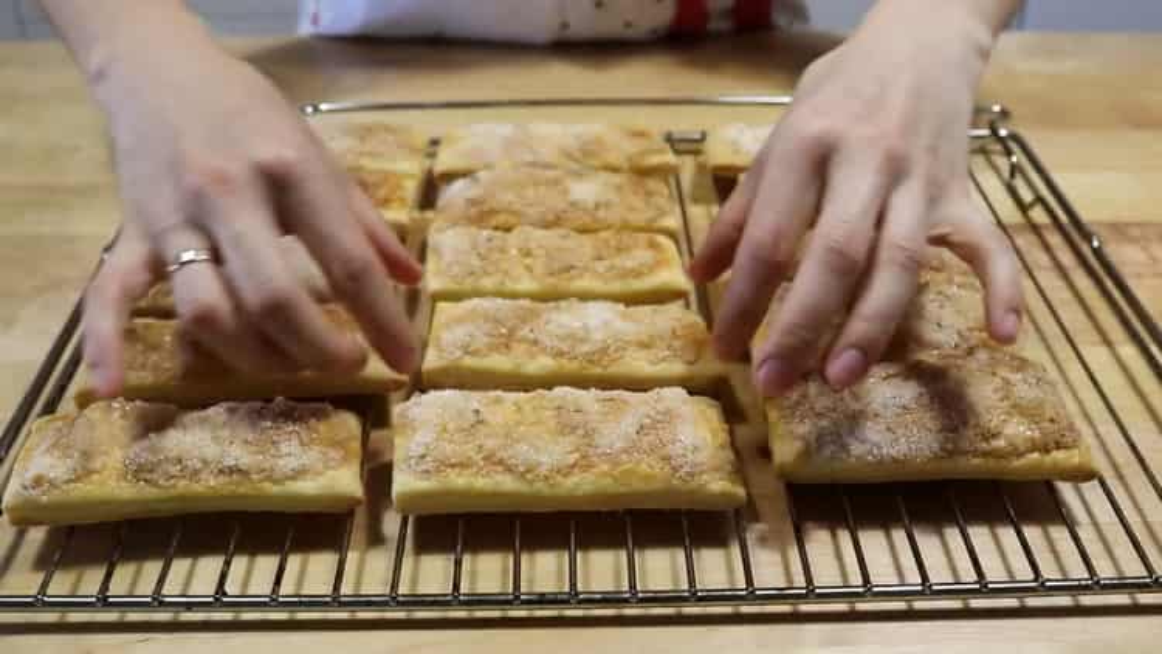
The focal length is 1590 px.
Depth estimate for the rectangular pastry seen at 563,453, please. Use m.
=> 0.551 m
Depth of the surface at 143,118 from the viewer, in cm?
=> 53.8 cm
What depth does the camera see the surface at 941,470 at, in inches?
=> 21.8 in
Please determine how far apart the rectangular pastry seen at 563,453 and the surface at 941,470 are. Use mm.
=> 132 mm
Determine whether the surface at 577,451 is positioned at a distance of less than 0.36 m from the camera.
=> no
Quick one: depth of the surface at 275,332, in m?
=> 0.521 m
